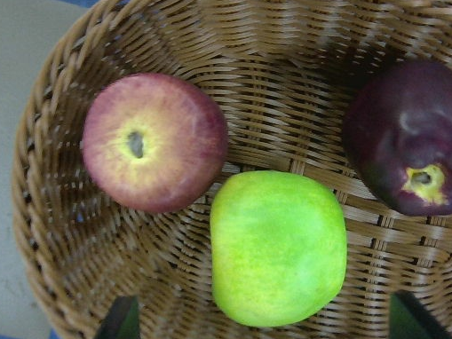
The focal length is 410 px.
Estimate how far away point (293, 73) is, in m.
0.255
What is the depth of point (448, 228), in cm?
26.0
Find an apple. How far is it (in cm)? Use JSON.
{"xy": [154, 150], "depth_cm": 19.3}
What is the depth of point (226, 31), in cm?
23.6
